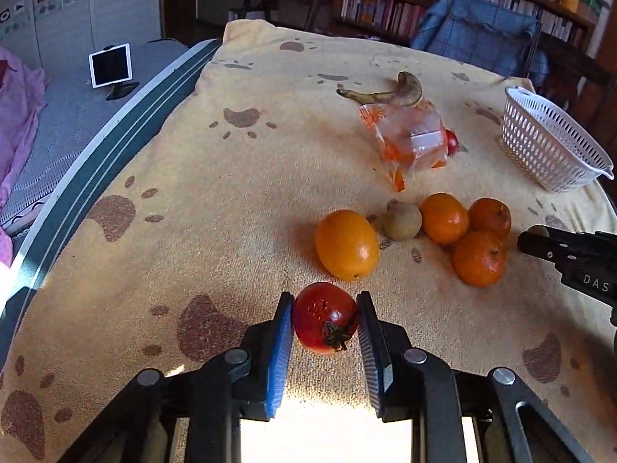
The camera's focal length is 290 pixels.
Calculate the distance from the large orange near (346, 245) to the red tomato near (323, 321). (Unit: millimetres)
66 millimetres
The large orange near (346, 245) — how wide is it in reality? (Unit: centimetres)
3.9 centimetres
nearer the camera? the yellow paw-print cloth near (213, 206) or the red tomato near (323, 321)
The red tomato
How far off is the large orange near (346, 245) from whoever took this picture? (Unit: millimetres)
169 millimetres
